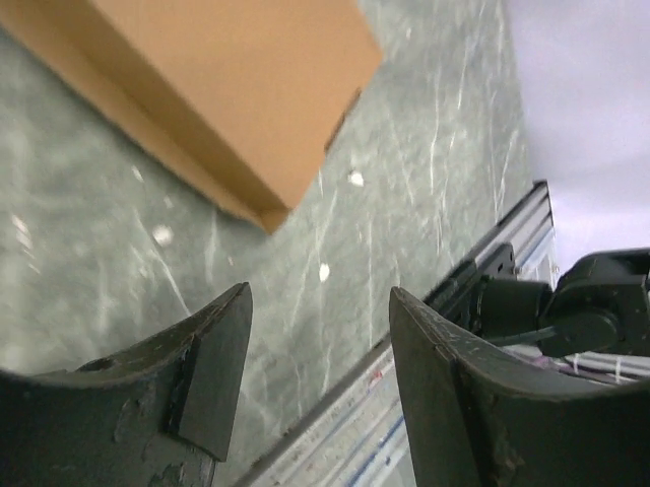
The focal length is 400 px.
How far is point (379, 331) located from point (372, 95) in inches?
6.86

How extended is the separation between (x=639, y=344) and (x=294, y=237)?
26.9 centimetres

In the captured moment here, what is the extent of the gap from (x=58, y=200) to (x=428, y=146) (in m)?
0.284

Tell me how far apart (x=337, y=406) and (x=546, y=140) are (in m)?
0.505

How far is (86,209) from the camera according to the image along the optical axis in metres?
0.158

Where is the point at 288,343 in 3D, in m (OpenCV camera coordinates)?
(-0.021, 0.057, 0.234)

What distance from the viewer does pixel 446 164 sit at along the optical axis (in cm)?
37.2

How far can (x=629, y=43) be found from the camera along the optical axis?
46.7 cm

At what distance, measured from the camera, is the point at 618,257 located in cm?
32.5

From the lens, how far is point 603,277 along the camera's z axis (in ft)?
1.000

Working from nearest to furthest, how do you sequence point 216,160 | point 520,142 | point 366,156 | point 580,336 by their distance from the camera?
point 216,160 → point 366,156 → point 580,336 → point 520,142

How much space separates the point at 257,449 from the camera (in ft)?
0.716

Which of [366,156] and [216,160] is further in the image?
[366,156]

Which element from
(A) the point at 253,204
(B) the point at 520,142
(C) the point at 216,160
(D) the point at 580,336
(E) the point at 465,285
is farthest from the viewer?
(B) the point at 520,142

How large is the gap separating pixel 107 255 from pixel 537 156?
1.966 ft

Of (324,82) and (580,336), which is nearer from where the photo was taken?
(324,82)

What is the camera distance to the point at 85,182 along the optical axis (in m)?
0.158

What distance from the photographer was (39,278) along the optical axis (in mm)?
147

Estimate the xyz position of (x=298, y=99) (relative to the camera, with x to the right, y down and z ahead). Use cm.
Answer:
(-1.3, -7.3, 19.6)

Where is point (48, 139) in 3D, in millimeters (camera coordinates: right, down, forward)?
(-105, -41, 149)

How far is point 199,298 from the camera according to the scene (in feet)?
0.636

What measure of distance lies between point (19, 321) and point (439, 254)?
1.006 ft

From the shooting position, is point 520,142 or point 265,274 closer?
point 265,274
